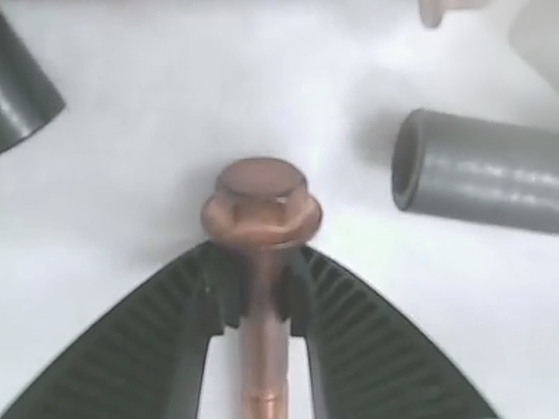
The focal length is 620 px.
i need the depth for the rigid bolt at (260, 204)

0.106m

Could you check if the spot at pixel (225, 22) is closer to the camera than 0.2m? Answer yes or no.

yes

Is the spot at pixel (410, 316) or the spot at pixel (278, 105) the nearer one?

the spot at pixel (278, 105)

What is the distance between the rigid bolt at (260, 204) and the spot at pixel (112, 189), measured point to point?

0.031m

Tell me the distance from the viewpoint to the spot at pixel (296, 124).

0.112m

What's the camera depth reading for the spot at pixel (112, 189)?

0.117m

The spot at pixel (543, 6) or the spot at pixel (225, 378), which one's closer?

the spot at pixel (543, 6)

